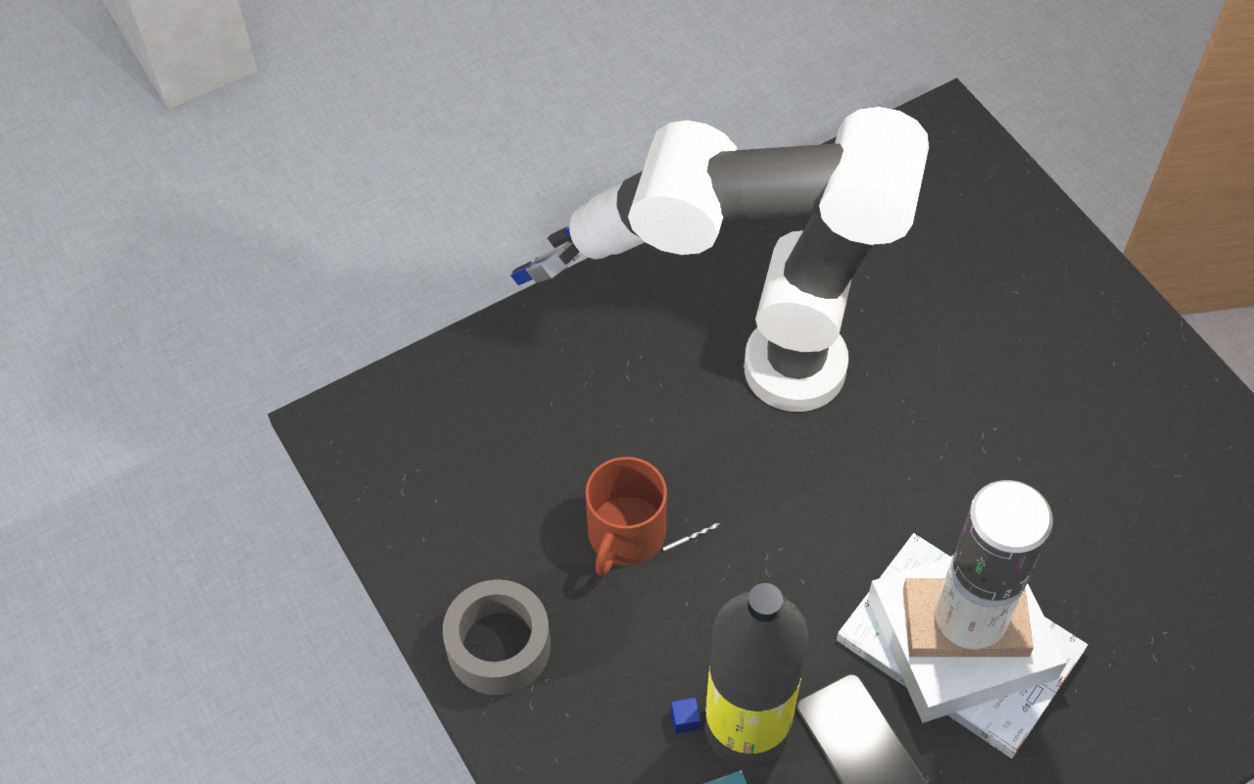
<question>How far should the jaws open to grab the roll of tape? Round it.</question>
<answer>Approximately 0.1 m.</answer>
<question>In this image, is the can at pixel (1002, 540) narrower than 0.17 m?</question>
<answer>yes</answer>
